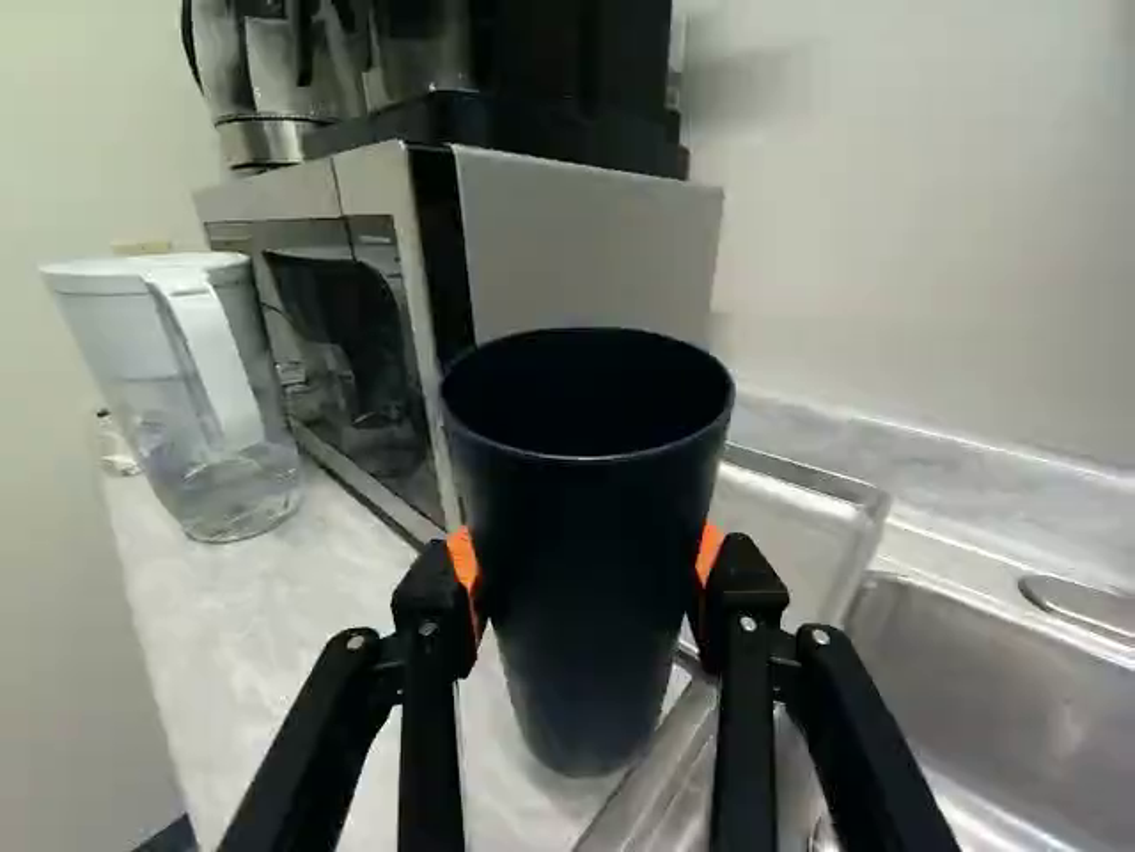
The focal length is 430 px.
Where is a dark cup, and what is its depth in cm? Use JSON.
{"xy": [586, 430], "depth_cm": 17.5}
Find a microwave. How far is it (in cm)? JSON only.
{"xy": [399, 252], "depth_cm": 24.2}
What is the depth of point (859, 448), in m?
0.495
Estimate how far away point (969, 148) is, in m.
0.373
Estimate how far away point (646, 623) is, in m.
0.126
